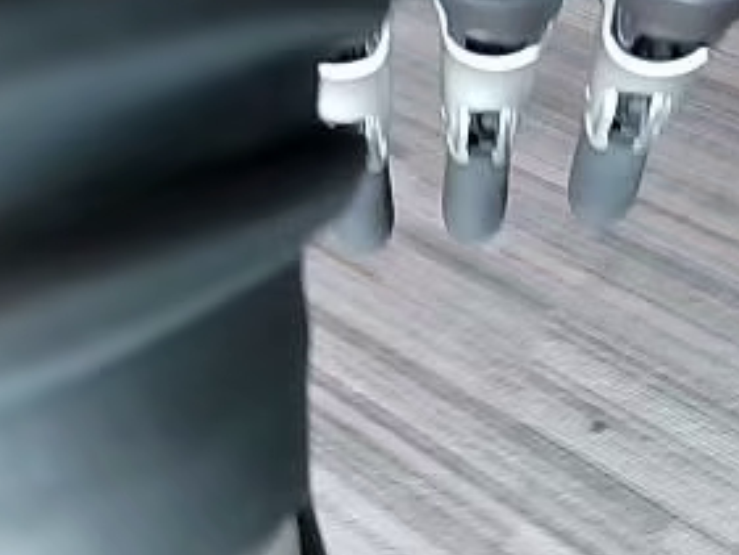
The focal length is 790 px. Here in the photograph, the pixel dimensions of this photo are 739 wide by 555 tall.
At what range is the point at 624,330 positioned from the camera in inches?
22.85

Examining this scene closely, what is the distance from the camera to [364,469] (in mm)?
682

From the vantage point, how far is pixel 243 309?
0.06 metres

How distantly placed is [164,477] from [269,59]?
0.102ft

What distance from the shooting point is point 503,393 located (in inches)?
24.55

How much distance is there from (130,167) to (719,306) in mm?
563

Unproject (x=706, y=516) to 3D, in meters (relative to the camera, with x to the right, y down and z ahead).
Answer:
(0.241, 0.171, 0.556)

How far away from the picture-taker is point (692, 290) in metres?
0.56

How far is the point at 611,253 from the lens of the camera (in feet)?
1.92

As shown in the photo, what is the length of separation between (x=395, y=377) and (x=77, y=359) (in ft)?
2.04

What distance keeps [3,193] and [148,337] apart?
0.043 feet

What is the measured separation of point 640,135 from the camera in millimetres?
154

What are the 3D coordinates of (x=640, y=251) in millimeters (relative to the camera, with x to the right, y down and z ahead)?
(199, -19, 575)

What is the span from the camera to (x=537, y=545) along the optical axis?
611mm

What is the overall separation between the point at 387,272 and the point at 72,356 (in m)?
0.62

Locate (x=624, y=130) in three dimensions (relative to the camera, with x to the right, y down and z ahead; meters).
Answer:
(0.049, -0.028, 0.152)

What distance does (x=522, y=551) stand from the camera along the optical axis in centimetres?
61.7
